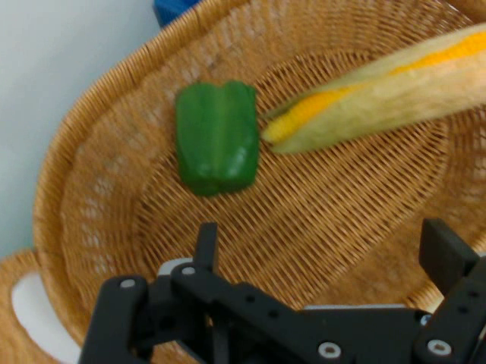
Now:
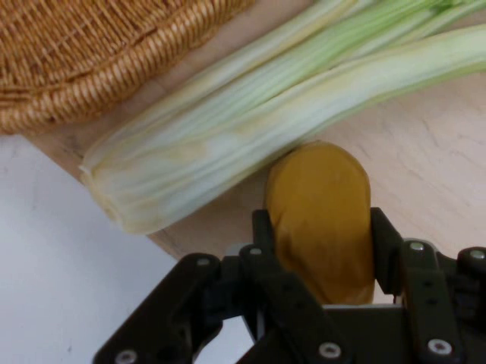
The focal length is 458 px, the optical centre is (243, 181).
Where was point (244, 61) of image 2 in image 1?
hidden
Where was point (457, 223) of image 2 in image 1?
out of view
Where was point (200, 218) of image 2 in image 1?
out of view
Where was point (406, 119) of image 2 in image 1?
out of view
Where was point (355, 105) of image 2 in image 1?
out of view
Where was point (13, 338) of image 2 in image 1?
out of view
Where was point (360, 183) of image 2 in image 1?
out of view
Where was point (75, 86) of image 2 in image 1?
hidden
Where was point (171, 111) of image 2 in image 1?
out of view
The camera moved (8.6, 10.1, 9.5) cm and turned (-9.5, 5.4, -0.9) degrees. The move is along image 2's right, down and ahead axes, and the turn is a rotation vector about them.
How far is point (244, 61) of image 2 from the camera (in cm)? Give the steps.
In image 1: hidden, so can't triangulate
Depth: about 22.0 cm
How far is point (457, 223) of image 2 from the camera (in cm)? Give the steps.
In image 1: out of view, so can't triangulate
Depth: about 24.5 cm
